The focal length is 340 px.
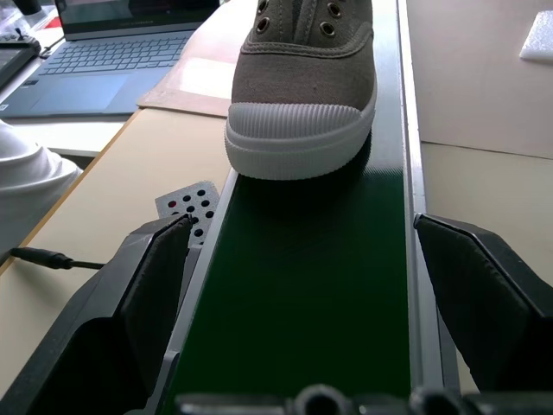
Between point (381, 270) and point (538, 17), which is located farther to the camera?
point (538, 17)

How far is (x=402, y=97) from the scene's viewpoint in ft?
0.643

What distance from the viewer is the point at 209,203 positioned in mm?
225

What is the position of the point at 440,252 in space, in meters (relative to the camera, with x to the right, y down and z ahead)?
(0.042, 0.011, 0.088)

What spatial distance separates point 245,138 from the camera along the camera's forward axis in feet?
0.505

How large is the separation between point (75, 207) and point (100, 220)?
3.2 centimetres

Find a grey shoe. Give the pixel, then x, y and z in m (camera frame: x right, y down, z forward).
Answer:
(302, 82), at (0.012, -0.057, 0.154)

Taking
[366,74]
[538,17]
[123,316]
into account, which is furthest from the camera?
[538,17]

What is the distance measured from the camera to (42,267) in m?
0.244

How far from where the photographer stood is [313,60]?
0.157 metres

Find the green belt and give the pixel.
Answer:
[302,312]

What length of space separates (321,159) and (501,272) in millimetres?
98

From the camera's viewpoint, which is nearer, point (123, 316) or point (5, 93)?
point (123, 316)

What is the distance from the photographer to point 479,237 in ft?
0.248

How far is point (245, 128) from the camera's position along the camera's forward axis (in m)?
0.153

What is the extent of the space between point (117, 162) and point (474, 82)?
326mm

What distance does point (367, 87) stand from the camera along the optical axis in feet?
0.522

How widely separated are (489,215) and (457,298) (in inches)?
6.57

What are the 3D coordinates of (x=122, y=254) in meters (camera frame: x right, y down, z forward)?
(-0.033, 0.010, 0.071)
